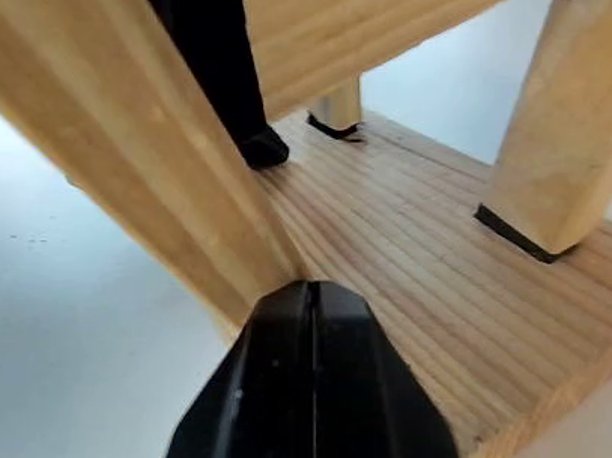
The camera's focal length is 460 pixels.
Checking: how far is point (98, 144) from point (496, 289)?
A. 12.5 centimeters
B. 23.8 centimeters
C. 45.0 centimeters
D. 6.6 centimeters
A. 12.5 centimeters
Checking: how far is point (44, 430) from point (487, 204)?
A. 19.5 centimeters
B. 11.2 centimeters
A. 19.5 centimeters
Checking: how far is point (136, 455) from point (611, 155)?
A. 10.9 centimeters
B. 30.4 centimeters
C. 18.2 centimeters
C. 18.2 centimeters
